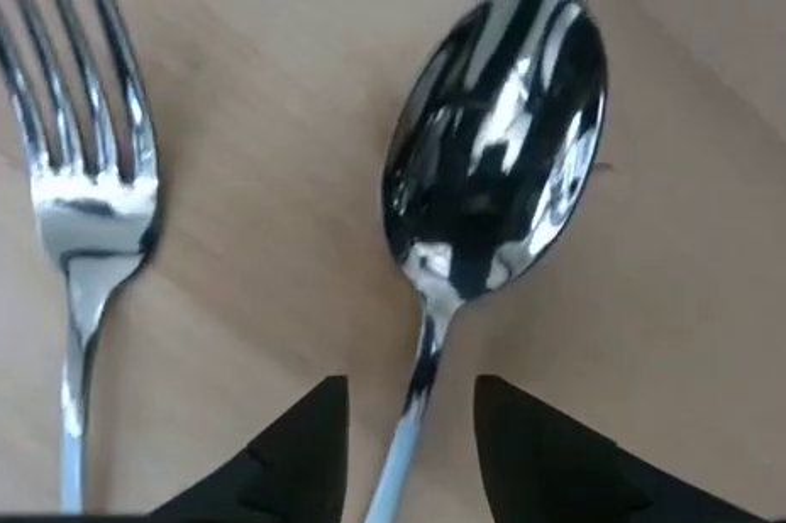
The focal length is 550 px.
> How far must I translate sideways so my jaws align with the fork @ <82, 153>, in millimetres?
65 millimetres to the left
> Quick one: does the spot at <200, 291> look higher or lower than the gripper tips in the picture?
higher
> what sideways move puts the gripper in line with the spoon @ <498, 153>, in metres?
0.011 metres to the right
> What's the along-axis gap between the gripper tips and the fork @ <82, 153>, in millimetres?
11 millimetres
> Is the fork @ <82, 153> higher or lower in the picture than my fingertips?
higher
